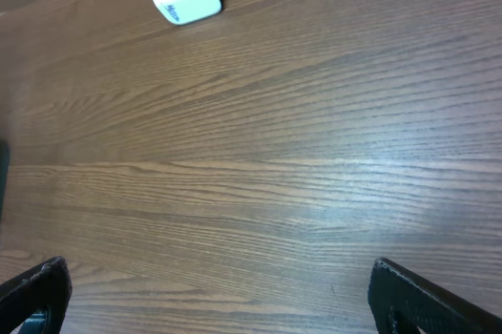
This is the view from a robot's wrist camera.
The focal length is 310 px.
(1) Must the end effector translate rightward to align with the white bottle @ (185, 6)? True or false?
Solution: False.
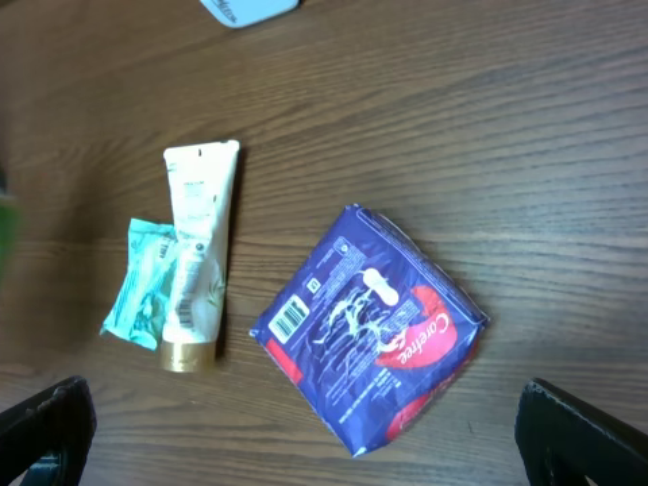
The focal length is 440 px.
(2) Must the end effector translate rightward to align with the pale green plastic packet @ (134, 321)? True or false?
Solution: False.
